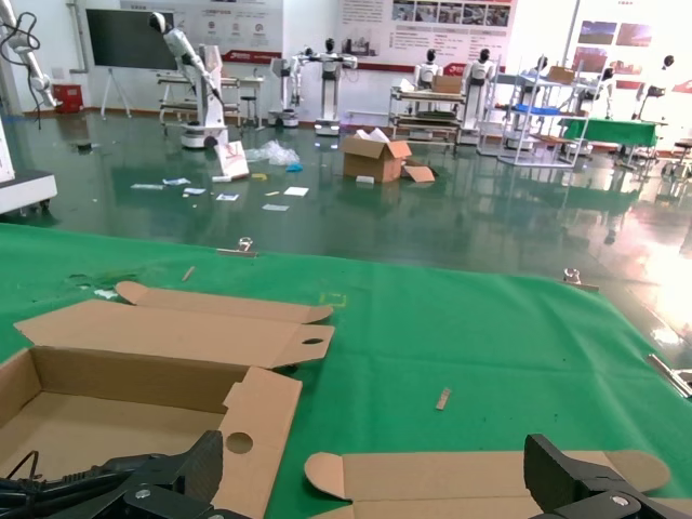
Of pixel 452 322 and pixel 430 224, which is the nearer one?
pixel 452 322

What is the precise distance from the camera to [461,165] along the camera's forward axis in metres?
4.855

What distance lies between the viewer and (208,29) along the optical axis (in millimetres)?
5451

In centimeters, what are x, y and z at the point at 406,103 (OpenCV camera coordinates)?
(76.3, -210.3, 558.9)

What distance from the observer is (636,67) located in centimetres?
502.7

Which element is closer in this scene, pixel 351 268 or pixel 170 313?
pixel 170 313

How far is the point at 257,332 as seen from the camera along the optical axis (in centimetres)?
51.0

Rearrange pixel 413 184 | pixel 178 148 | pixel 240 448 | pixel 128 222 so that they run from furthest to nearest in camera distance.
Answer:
pixel 178 148 > pixel 413 184 > pixel 128 222 > pixel 240 448

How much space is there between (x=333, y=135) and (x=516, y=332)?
5.526m

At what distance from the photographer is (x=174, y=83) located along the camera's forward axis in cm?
555.8

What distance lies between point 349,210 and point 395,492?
10.313 ft

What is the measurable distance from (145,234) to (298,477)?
2.748 metres

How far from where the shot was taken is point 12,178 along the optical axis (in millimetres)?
2546

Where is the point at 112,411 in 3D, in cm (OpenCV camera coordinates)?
(-22.5, 14.3, 40.2)

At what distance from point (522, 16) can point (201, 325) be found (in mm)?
6036

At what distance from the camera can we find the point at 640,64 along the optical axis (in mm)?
5016

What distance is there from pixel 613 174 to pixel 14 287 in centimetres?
568.5

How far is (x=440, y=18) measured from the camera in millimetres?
5369

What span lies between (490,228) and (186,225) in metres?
2.227

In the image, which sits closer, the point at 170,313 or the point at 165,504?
the point at 165,504

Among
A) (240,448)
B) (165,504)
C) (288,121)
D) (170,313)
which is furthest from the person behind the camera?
(288,121)

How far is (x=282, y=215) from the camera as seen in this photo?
3218 mm

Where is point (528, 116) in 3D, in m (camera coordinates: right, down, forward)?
(2.059, -1.673, 4.820)
